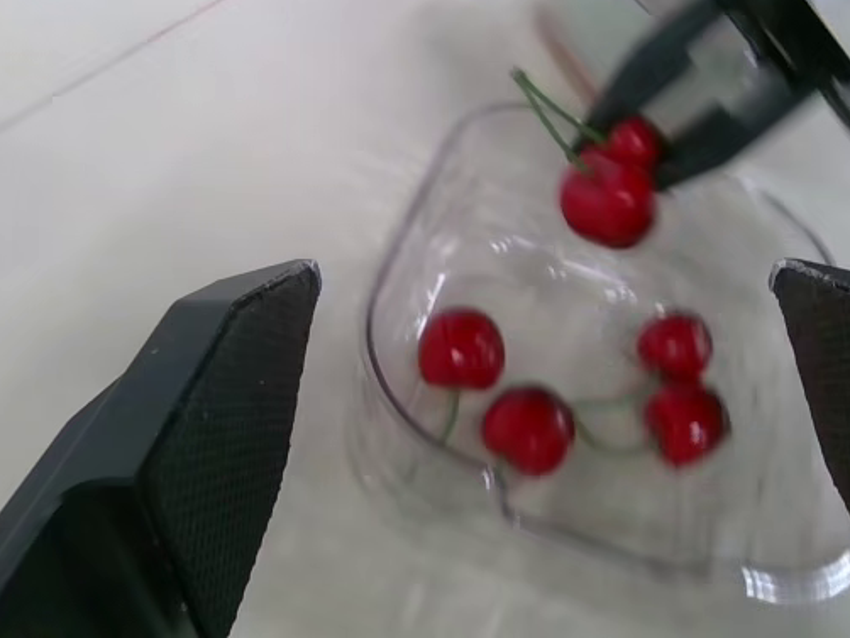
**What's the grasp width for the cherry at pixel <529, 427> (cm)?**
3.1 centimetres

